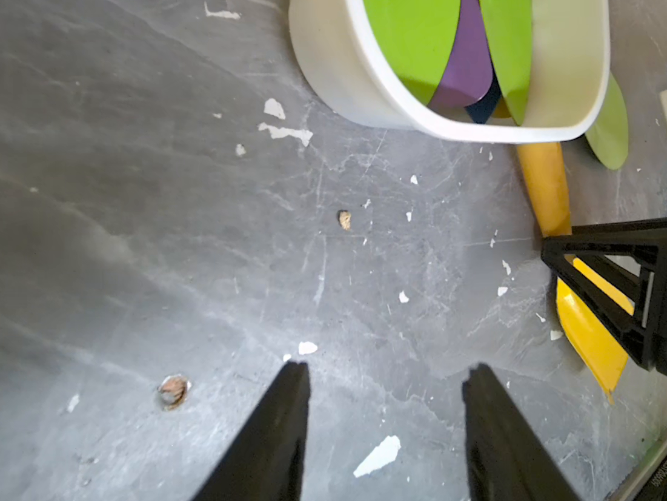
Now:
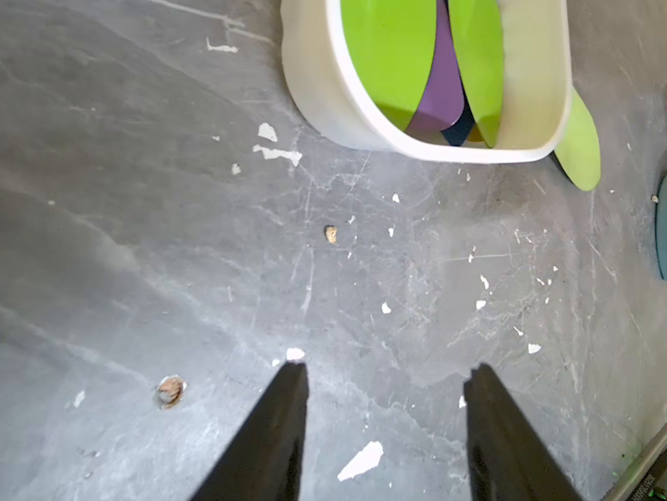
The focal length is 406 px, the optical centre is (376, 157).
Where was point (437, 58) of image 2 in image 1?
[462, 24]
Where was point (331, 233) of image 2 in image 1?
[345, 219]
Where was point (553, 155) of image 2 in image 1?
[583, 133]
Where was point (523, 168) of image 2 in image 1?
[550, 147]
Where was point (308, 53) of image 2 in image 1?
[319, 18]
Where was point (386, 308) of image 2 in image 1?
[403, 297]
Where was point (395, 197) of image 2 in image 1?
[413, 178]
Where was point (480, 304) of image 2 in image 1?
[502, 291]
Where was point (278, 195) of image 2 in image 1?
[287, 178]
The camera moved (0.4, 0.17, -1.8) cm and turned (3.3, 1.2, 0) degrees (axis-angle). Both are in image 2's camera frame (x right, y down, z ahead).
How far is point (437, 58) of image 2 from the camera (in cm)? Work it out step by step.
Same point in image 1: (462, 24)
Lens distortion: small, but non-square pixels can throw off triangulation
Depth by eye: about 20.1 cm
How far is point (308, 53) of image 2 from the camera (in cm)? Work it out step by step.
Same point in image 1: (319, 18)
Lens distortion: small, but non-square pixels can throw off triangulation
Depth by eye: about 15.5 cm
